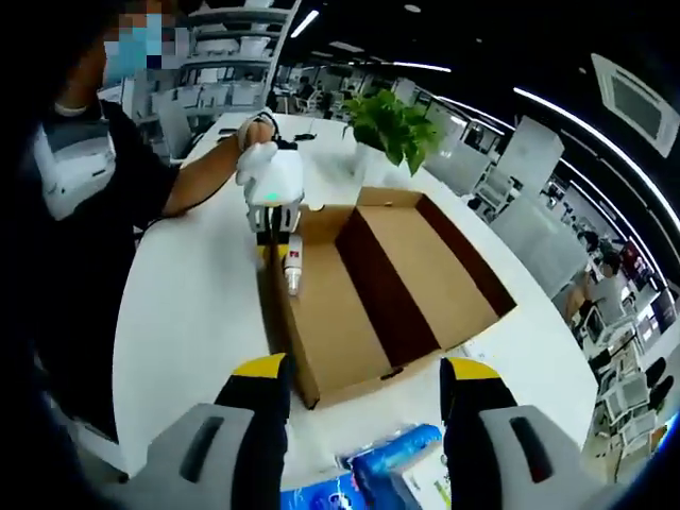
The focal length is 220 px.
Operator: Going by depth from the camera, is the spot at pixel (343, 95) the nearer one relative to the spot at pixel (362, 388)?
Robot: No
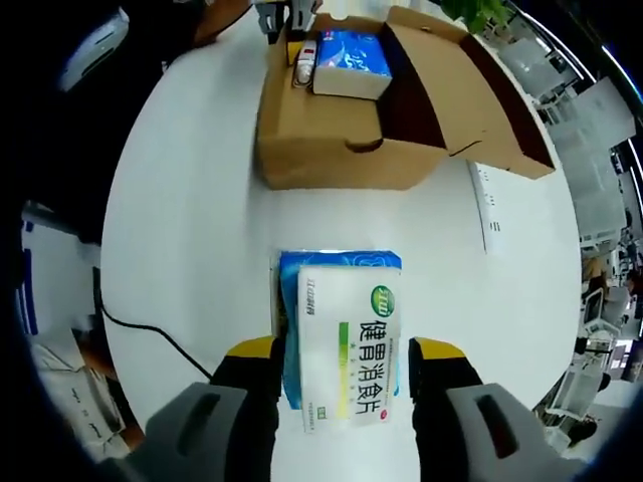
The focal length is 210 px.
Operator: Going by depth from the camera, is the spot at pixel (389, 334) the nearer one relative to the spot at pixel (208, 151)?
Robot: Yes
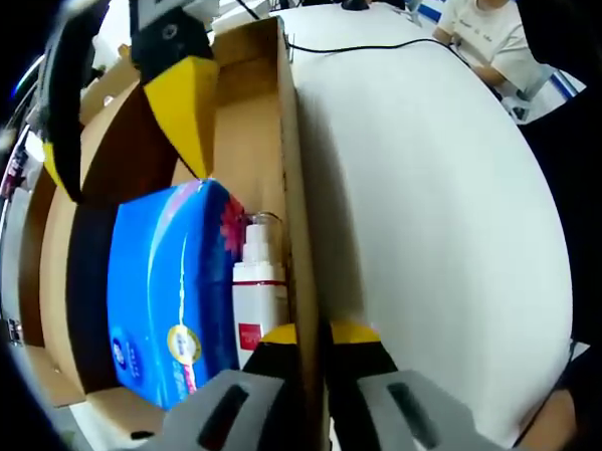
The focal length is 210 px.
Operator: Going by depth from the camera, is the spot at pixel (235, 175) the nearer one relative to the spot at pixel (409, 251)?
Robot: No
